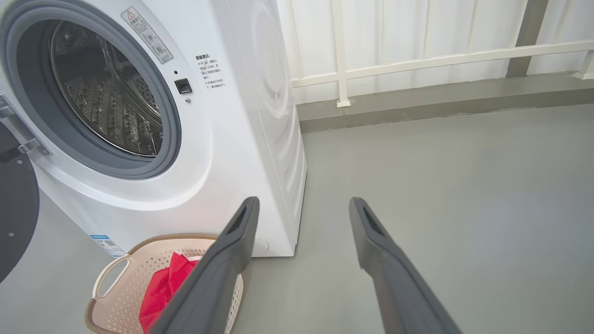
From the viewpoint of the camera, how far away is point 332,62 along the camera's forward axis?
1.169m

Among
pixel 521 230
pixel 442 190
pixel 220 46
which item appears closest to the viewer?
pixel 220 46

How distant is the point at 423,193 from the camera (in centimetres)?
72.1

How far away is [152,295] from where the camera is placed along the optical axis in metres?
0.500

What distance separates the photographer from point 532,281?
1.461ft

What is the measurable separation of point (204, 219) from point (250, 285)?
20.7 cm

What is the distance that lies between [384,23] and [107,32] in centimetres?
110.9

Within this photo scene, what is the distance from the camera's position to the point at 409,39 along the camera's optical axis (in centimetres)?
109.9

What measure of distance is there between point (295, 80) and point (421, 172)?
756 mm

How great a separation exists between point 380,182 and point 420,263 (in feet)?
1.054

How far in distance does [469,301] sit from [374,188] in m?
0.401

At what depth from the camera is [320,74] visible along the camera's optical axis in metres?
1.174

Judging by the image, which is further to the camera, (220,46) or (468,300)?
(468,300)

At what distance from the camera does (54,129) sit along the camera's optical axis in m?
0.464

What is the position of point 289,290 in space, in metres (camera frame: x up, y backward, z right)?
(-0.296, -0.544, -0.016)

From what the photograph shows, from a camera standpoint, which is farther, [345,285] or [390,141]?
[390,141]

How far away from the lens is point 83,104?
0.533 metres

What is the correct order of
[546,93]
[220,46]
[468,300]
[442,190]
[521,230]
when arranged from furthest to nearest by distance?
[546,93]
[442,190]
[521,230]
[468,300]
[220,46]

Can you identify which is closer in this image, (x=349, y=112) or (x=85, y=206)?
(x=85, y=206)

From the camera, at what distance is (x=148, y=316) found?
45.7 centimetres

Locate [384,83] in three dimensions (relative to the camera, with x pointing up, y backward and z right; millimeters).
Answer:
(468, -1271, 494)

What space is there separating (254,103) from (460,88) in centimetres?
121.7

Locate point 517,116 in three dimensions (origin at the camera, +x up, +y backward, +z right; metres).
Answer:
(0.224, -0.973, 0.981)
